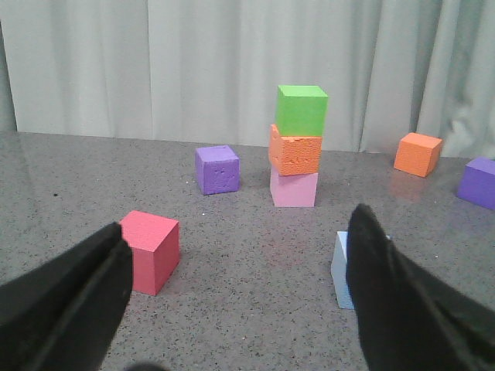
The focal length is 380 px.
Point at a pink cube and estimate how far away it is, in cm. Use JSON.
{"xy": [151, 235], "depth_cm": 41.2}
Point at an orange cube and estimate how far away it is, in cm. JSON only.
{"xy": [418, 152], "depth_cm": 70.1}
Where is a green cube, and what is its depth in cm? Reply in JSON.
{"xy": [302, 104], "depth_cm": 51.9}
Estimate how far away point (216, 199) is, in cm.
60.4
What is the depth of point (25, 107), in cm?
80.1
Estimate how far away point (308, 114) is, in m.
0.527
